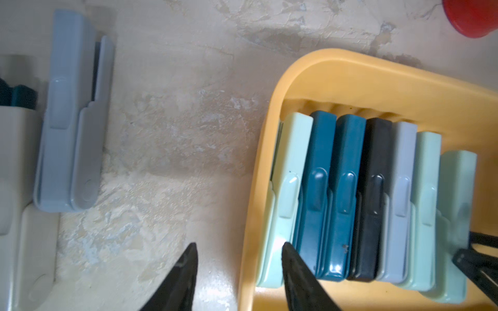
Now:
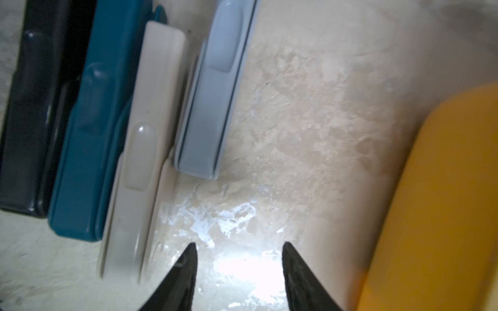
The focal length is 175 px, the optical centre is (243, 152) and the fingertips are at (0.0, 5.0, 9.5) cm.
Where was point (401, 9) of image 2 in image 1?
[233, 45]
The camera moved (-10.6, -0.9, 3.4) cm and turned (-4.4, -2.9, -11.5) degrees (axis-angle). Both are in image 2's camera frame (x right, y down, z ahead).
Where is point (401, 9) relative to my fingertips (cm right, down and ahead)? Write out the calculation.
Match in image 1: (233, 45)
Lens distortion: small
Corrected for the turn = (233, 45) rotated by (4.4, 2.9, 11.5) degrees = (266, 27)
Disparity in x = 266 − 401 = -135 px
Pixels from centre = 266 − 243 = 23 px
Depth = (focal length × move right − pixels from centre × move ahead) ÷ disparity = (175 × (-10.6) − 23 × 3.4) ÷ (-135) = (-1855 − 78.2) ÷ (-135) = -1933.2 ÷ (-135) = 14.3 cm
Right of the camera ≈ 13.0 cm
Down from the camera ≈ -11.0 cm
From the fingertips = (right, down, depth) − fingertips = (13.0, -11.0, 14.3) − (0.0, 5.0, 9.5) = (13.0, -16.0, 4.8) cm
Between the fingers? no
